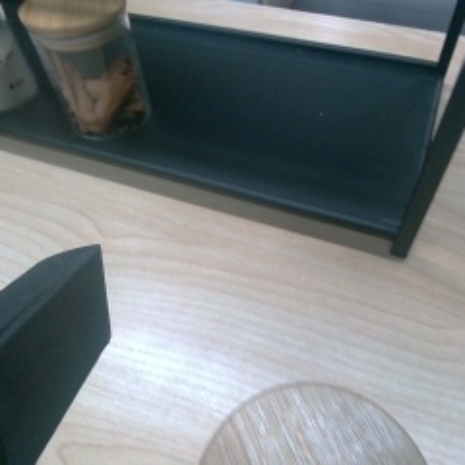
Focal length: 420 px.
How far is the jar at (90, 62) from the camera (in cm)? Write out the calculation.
Real size: about 5.8 cm
Opposite edges: (49, 73), (135, 52)
Size in pixels = sqrt((135 - 49)^2 + (73 - 52)^2) = 89 px
Depth = focal length * real size / size in pixels = 420 * 5.8 / 89 = 27.4 cm
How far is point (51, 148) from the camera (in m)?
0.32
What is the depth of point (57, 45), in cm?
25.8
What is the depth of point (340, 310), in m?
0.23
